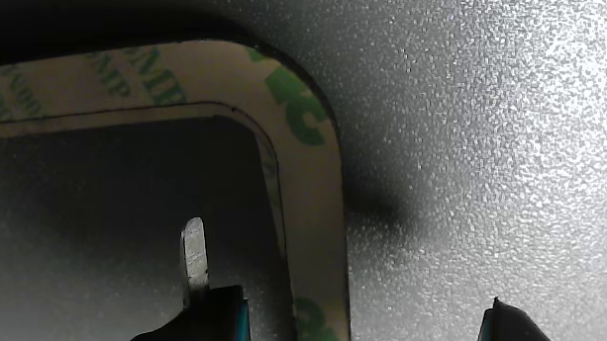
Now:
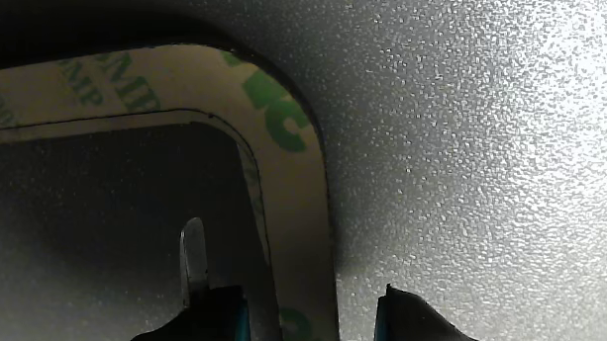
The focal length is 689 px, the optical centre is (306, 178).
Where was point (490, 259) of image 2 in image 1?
[496, 254]
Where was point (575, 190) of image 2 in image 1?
[579, 188]
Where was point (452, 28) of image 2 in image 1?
[462, 30]
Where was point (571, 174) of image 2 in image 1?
[575, 172]
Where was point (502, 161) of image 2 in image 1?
[509, 159]
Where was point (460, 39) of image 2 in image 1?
[471, 40]
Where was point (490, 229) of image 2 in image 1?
[496, 225]
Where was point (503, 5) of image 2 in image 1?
[511, 8]
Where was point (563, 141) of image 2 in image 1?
[568, 140]
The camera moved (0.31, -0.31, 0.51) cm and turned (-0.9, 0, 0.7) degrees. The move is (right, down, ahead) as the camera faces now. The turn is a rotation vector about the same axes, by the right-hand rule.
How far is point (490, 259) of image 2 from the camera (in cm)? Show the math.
Match in image 1: (496, 254)
Lens distortion: too large to triangulate
Depth ≈ 14.0 cm
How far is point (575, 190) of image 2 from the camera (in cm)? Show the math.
Match in image 1: (579, 188)
Lens distortion: too large to triangulate
Depth ≈ 13.2 cm
